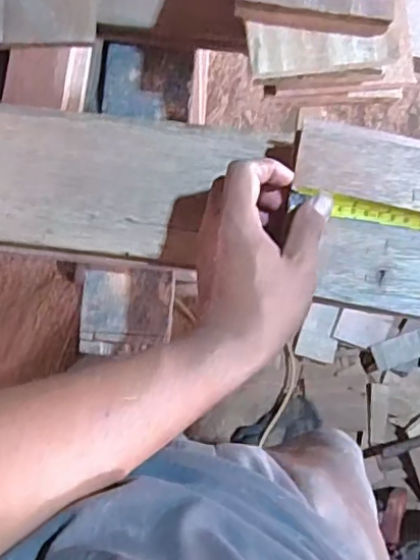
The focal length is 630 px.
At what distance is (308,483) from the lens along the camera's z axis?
576mm

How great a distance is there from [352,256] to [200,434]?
2.834ft

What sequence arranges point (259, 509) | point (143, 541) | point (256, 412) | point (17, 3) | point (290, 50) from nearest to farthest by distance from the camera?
point (143, 541) < point (259, 509) < point (290, 50) < point (17, 3) < point (256, 412)

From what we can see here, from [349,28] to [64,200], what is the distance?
255 mm

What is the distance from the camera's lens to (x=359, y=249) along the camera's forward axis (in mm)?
457

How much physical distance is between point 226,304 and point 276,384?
89.5cm

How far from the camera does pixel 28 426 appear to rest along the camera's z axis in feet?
1.059

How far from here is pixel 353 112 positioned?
1287 millimetres

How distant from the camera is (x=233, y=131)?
1.729 ft

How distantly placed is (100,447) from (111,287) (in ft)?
0.738

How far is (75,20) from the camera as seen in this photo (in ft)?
1.706

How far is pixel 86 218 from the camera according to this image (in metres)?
0.506

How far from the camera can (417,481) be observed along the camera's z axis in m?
1.204

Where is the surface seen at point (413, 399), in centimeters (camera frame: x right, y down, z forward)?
(40.6, 23.8, 124.2)

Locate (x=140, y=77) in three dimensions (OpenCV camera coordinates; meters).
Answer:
(-0.062, -0.180, 0.557)

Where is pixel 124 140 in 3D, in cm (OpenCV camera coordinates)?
(-6.9, -11.5, 51.6)

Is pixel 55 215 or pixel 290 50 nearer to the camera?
pixel 290 50

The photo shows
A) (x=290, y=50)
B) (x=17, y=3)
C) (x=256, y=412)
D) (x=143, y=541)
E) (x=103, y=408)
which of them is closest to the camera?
(x=143, y=541)

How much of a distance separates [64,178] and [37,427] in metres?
0.246

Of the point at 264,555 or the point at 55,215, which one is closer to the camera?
the point at 264,555

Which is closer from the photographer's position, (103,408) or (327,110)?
(103,408)

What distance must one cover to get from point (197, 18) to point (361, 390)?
895 mm

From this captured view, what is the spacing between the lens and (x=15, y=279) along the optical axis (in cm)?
129.5
